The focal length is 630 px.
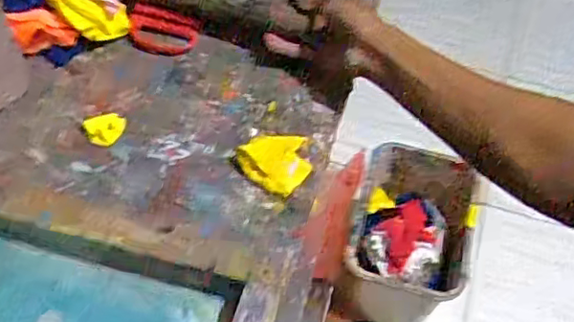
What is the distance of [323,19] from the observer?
0.636 metres

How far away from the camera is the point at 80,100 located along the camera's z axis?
0.646 m

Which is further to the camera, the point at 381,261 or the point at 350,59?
the point at 381,261

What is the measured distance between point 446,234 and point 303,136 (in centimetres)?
50.5

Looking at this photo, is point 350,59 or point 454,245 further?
point 454,245

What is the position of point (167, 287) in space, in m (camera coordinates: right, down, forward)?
(-0.099, 0.105, 0.520)

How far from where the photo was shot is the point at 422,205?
114.2 cm

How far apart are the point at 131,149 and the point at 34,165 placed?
0.090 metres

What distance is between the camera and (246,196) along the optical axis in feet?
1.915

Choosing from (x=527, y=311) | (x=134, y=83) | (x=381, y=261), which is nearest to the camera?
(x=134, y=83)

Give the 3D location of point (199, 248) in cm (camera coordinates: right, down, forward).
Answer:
(-7.1, 7.1, 50.6)

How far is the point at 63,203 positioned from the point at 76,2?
0.727 ft

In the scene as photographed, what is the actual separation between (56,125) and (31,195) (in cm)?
9.7

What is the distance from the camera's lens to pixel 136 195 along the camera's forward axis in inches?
22.81

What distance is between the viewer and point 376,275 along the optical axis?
100.7 cm

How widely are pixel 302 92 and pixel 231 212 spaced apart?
152 millimetres

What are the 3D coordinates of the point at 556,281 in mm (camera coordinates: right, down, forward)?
(504, 225, 1182)

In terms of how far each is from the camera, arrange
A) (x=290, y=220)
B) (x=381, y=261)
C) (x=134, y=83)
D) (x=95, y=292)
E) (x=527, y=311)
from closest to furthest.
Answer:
(x=95, y=292) < (x=290, y=220) < (x=134, y=83) < (x=381, y=261) < (x=527, y=311)

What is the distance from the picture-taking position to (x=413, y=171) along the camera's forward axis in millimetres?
1088

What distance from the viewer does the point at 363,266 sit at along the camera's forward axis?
100.6cm

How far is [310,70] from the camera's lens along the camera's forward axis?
643 millimetres

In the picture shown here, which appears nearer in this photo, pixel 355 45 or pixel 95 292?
pixel 95 292

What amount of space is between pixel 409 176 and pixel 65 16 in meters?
0.656
